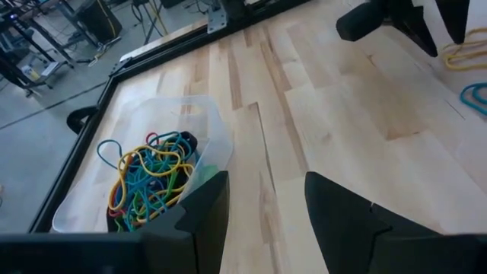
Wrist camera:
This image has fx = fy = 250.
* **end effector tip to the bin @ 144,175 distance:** 22.6 centimeters
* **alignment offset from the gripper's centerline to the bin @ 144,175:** 13.1 centimeters to the left and 8.5 centimeters down
